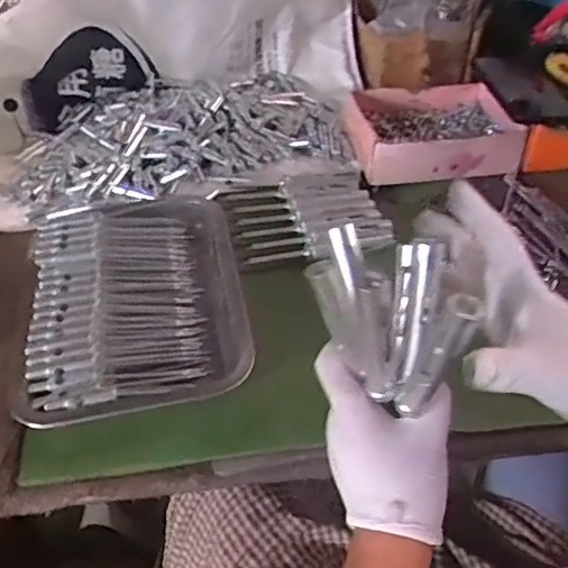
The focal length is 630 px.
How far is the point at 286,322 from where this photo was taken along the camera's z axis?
55.6 centimetres

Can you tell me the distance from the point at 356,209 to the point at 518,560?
368 millimetres

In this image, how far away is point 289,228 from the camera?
0.646 m

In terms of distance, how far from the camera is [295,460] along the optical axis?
464 mm

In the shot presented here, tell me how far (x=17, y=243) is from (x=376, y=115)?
44.4 centimetres

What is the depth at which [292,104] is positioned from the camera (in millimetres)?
827

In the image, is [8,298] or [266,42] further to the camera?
[266,42]

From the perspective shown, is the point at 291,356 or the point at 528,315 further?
the point at 291,356

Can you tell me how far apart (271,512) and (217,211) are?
298mm

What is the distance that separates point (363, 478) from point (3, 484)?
0.882ft

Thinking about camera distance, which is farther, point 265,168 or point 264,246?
point 265,168

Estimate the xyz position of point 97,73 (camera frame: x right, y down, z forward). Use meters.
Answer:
(-0.251, -0.283, 0.838)

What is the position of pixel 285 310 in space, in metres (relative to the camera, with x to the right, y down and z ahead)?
(0.001, 0.024, 0.568)

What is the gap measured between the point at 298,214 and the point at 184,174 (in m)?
0.146

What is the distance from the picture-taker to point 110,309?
53.3 centimetres

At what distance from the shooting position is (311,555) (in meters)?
0.542

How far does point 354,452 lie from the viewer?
37.6 centimetres

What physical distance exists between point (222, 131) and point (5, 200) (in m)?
0.265

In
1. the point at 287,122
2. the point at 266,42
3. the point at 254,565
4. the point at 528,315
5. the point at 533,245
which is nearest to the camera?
the point at 528,315

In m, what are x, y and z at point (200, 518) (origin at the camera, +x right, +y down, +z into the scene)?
(-0.078, 0.219, 0.586)

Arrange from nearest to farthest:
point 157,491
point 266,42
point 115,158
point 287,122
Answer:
point 157,491 < point 115,158 < point 287,122 < point 266,42

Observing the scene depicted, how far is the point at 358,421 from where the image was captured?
1.227ft

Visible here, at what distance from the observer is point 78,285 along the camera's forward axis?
0.544 metres
